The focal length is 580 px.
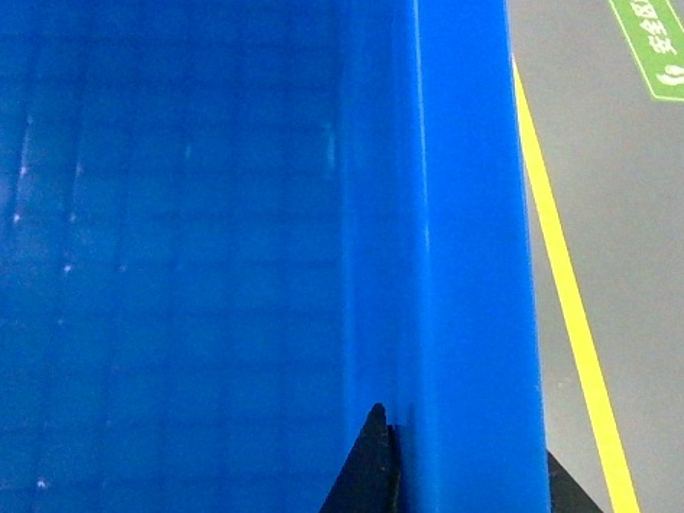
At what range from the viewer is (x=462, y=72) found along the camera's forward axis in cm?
8.1

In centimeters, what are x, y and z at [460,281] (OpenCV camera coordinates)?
(1.5, 0.3, 7.3)

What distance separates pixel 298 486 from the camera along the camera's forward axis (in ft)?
0.700

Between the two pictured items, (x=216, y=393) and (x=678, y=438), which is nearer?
(x=216, y=393)

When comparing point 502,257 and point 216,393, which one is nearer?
point 502,257

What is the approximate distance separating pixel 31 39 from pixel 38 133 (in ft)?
0.148

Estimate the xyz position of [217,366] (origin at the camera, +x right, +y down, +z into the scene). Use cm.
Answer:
(-4.7, 4.2, 22.5)

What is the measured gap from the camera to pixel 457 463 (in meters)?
0.069

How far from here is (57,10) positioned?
268 millimetres

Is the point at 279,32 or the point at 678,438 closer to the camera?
the point at 279,32

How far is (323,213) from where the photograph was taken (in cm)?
24.8

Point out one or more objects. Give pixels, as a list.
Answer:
- green floor sign (658,38)

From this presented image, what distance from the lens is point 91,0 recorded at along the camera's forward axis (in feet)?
0.882

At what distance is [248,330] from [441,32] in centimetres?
16.7

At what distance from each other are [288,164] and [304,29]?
0.066 metres

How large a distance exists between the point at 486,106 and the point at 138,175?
0.641ft

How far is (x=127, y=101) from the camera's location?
25.6cm

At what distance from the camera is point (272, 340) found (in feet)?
0.753
